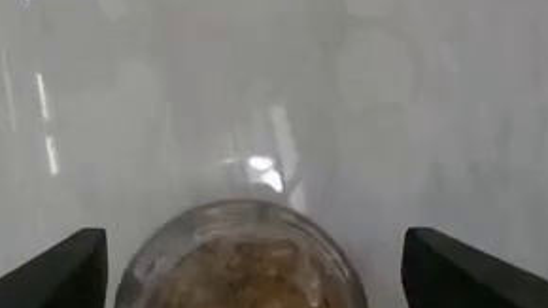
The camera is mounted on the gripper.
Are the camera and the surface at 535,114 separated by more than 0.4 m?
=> No
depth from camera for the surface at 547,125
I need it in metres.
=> It's about 0.166 m away.
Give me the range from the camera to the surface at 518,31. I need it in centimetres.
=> That's 16.8 cm.
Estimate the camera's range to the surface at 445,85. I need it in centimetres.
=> About 16.4 cm from the camera.
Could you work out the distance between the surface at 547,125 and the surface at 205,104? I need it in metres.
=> About 0.088 m.
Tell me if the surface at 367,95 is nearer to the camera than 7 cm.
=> No
